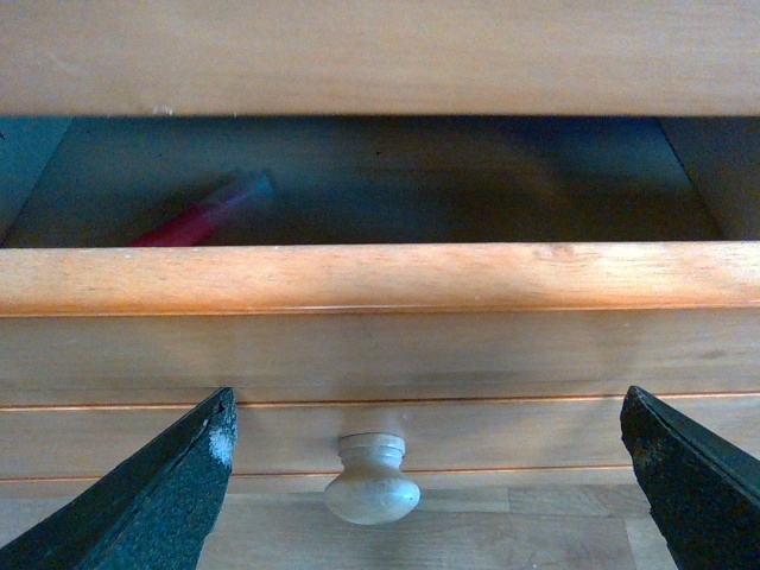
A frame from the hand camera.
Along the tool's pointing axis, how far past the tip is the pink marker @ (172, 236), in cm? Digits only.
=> 11.5
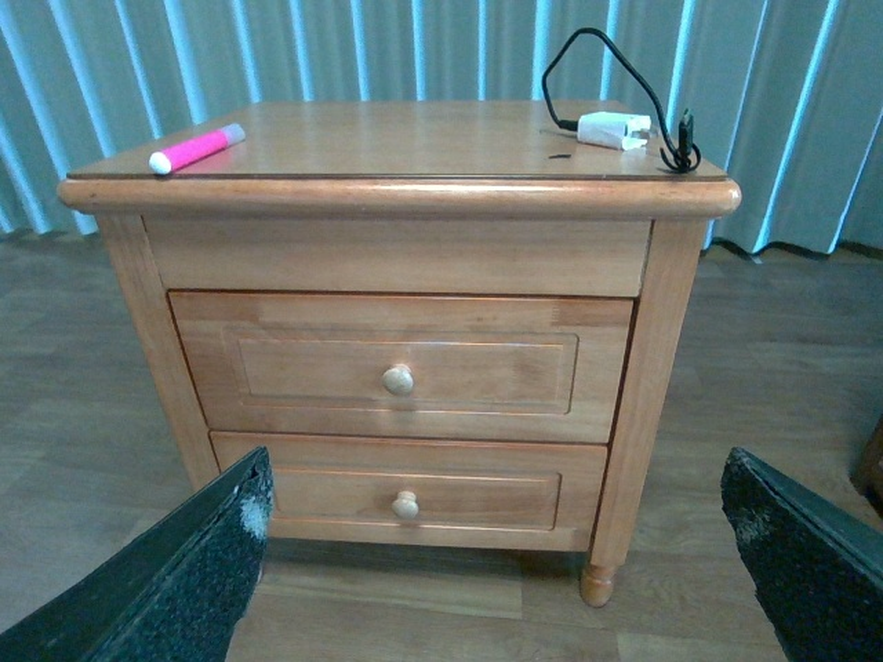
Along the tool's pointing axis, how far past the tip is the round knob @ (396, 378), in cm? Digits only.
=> 29.7
